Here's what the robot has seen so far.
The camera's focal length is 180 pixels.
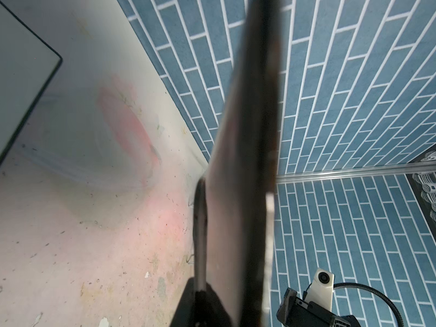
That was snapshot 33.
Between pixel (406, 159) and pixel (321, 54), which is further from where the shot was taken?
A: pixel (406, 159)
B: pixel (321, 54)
A
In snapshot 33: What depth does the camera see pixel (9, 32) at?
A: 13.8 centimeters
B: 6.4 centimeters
A
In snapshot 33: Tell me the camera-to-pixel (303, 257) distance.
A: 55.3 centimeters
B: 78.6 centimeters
B
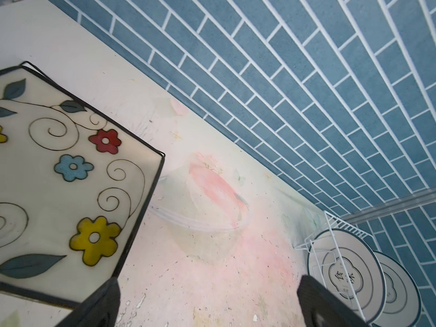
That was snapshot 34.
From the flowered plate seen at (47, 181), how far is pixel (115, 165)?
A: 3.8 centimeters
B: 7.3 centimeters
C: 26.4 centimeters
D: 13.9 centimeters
B
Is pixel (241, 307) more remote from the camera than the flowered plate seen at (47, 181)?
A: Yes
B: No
A
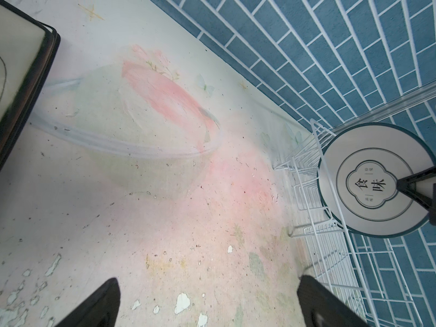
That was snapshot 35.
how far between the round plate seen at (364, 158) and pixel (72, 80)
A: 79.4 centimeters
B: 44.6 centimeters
B
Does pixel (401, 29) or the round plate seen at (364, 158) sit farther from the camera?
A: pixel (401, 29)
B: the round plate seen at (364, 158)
A
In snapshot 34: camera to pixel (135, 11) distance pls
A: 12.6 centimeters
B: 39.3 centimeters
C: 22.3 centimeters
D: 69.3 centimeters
B
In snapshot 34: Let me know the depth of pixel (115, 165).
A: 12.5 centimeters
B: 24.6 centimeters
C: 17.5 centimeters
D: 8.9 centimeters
B
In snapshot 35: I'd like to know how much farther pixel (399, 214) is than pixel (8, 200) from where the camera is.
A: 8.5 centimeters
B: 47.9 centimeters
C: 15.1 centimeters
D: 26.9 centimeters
C
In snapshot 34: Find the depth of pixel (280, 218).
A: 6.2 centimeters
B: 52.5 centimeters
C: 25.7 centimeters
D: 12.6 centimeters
B
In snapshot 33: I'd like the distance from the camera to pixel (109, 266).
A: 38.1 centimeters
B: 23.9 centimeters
B
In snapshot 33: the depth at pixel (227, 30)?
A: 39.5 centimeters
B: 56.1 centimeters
A
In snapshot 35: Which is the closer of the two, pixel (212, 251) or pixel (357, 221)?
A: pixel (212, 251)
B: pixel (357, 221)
A
